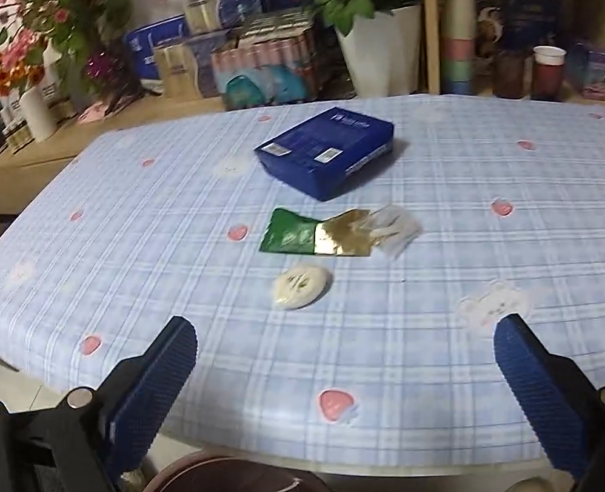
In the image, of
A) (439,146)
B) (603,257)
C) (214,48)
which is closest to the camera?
(603,257)

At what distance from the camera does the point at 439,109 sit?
1.864 ft

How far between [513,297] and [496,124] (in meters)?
0.344

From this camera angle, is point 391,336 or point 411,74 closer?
point 391,336

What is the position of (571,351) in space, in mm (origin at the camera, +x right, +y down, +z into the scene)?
(209, 90, 232)

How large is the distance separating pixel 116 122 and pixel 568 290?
1134mm

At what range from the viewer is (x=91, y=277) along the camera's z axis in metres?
0.415

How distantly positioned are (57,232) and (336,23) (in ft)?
1.831

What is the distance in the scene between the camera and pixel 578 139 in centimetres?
44.1

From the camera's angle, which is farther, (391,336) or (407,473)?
(391,336)

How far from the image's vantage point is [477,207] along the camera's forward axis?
0.376 meters

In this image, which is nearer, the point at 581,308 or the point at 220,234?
the point at 581,308

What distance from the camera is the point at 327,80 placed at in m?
0.791

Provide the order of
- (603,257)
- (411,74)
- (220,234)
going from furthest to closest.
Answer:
(411,74), (220,234), (603,257)

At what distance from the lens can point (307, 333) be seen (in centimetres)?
30.8

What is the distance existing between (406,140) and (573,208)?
0.838 ft

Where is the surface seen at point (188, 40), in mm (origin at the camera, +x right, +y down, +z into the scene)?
(-311, -518, 830)

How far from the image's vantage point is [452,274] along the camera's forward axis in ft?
1.050

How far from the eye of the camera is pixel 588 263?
0.286 m

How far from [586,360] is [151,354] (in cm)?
29.8

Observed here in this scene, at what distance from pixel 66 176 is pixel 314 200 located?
578 millimetres

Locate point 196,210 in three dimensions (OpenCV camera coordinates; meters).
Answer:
(-0.138, -0.044, 0.472)

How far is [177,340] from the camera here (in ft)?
0.344
